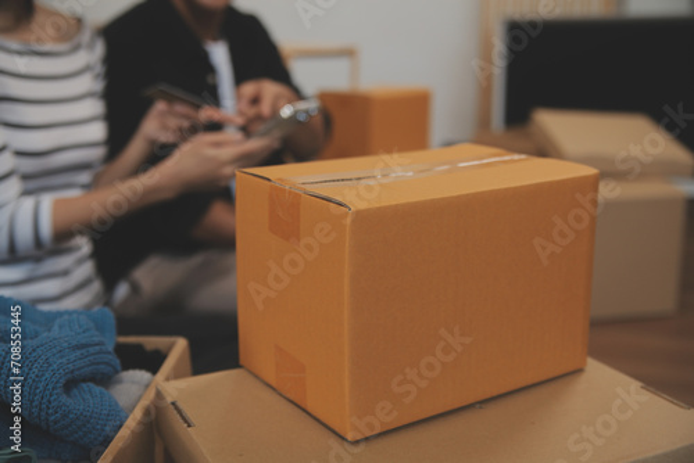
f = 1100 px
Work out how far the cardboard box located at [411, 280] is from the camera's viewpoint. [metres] 1.106 metres
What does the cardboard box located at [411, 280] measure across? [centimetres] 27.2 centimetres
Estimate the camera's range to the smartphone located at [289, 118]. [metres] 1.631 metres
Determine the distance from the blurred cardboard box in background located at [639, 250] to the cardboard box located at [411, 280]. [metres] 0.960 metres
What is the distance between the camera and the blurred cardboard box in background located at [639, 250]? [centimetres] 195.2 centimetres
